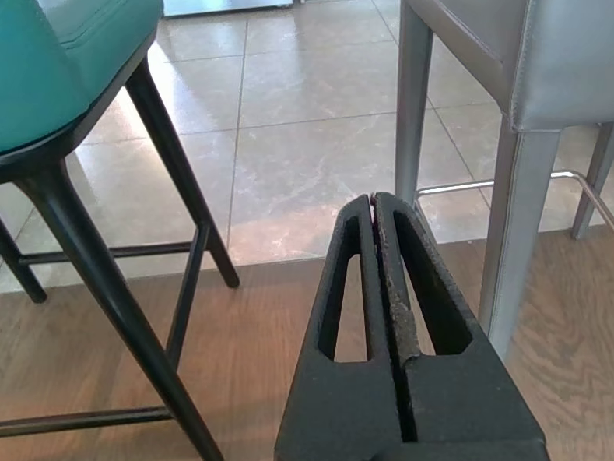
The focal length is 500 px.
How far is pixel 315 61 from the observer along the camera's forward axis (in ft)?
6.30

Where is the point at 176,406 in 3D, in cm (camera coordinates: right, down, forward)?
(-17.3, 23.5, 67.9)

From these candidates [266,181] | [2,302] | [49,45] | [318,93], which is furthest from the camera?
[318,93]

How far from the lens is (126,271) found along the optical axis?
1.13 meters

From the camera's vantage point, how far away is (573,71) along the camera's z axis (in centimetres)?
37.4

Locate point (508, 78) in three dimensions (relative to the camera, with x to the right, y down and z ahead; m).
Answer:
(0.163, -0.122, 0.393)

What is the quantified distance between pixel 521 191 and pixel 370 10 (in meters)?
2.11

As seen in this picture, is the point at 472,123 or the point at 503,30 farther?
the point at 472,123

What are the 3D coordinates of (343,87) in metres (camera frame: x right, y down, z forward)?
(0.130, -0.492, 1.725)

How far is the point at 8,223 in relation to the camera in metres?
1.21

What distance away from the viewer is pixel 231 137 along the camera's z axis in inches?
60.73

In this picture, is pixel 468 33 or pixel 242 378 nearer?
pixel 468 33

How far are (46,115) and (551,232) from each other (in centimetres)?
100.9

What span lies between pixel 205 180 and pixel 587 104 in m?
1.10

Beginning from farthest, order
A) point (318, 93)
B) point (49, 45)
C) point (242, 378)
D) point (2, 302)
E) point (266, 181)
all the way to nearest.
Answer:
point (318, 93) → point (266, 181) → point (2, 302) → point (242, 378) → point (49, 45)

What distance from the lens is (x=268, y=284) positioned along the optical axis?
1055mm

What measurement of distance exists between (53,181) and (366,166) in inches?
38.17

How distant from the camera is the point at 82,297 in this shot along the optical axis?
1.08 metres

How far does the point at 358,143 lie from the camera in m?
1.44

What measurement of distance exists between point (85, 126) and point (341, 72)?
4.826 feet

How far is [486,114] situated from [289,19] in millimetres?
1179

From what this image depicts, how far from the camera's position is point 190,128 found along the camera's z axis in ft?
5.28

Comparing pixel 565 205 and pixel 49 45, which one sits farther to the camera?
pixel 565 205
